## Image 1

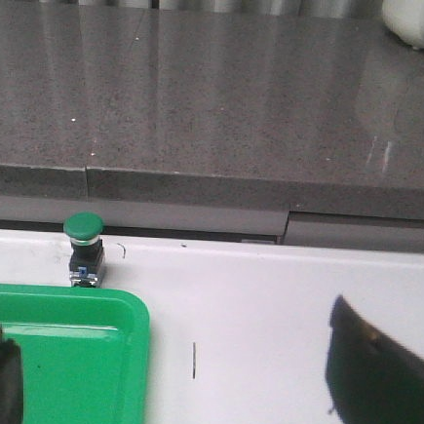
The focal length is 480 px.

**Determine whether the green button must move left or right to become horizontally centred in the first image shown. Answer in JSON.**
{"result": "right"}

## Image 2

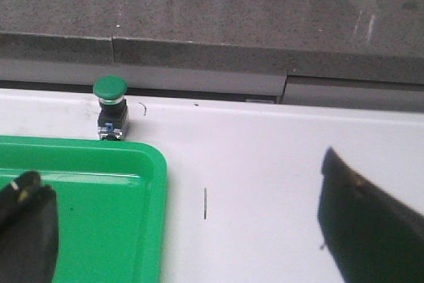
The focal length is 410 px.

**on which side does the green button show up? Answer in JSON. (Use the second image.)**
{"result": "left"}

